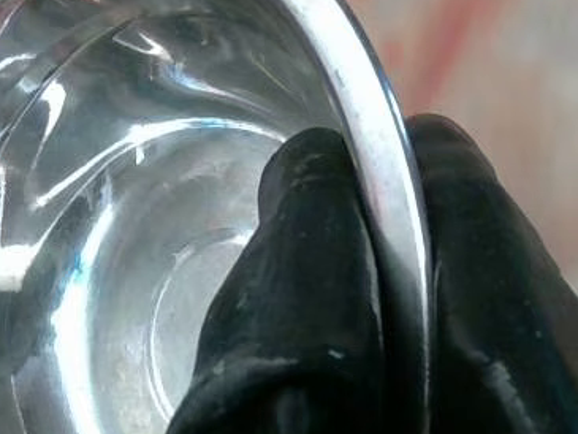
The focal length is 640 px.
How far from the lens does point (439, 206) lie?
0.07 meters

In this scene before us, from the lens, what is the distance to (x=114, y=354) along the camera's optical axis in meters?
0.15

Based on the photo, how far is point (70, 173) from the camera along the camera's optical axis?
157mm

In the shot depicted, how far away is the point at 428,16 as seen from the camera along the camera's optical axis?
24.8 centimetres

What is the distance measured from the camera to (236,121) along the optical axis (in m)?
0.14

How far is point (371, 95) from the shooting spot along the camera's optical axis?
69 millimetres

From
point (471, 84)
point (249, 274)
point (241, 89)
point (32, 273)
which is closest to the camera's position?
point (249, 274)

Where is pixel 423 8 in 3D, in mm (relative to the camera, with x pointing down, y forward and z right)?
(-84, 252, 54)

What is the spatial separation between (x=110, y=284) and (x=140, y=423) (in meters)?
0.03

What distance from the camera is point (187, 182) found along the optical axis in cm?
14.5

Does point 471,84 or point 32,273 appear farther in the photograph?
point 471,84

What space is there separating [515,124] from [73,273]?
13.8cm

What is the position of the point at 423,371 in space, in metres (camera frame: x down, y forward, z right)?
(0.015, 0.060, 0.013)

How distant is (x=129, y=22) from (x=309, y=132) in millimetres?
71

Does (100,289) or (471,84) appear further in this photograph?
(471,84)

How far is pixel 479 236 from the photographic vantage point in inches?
2.37

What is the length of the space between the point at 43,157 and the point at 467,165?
0.385ft

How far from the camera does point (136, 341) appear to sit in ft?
0.49

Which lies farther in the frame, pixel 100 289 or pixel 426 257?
pixel 100 289

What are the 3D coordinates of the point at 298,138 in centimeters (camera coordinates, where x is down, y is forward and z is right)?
(-1.0, 7.9, 0.1)

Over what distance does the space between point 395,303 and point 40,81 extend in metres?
0.12

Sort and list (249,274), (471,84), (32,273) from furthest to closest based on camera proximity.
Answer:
1. (471,84)
2. (32,273)
3. (249,274)

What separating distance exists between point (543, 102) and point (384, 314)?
6.37 inches
